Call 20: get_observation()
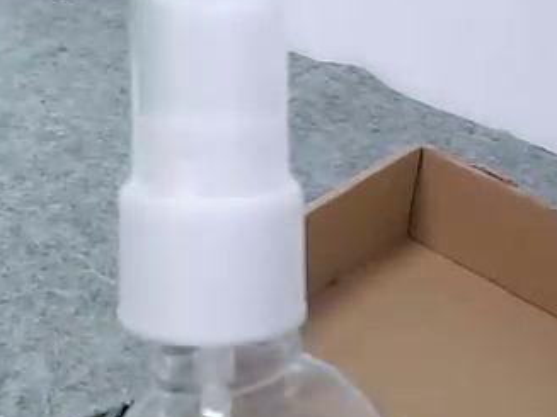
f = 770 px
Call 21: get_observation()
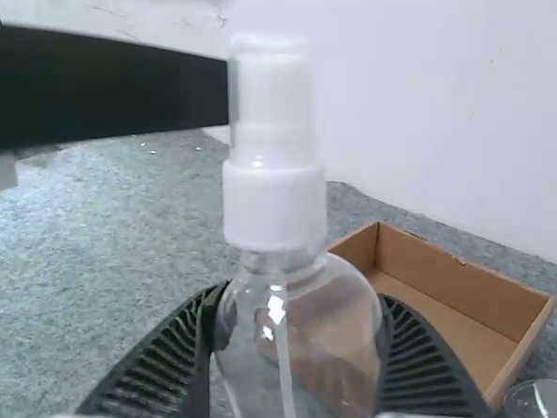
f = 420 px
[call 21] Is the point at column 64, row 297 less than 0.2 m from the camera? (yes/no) no
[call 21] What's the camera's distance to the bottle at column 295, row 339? 0.101 m
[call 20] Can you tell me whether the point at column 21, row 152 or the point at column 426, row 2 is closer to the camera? the point at column 21, row 152
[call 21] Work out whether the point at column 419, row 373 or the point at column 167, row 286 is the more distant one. the point at column 167, row 286
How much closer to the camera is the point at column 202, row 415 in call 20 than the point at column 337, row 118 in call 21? 0.456 m
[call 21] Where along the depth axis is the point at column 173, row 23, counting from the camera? 0.704 m
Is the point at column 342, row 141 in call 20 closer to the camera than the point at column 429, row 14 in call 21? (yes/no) no
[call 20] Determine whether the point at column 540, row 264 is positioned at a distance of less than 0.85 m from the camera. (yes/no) yes
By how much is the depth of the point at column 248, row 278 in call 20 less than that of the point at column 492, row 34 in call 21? 0.314 m
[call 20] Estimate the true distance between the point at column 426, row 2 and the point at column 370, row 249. 0.236 m
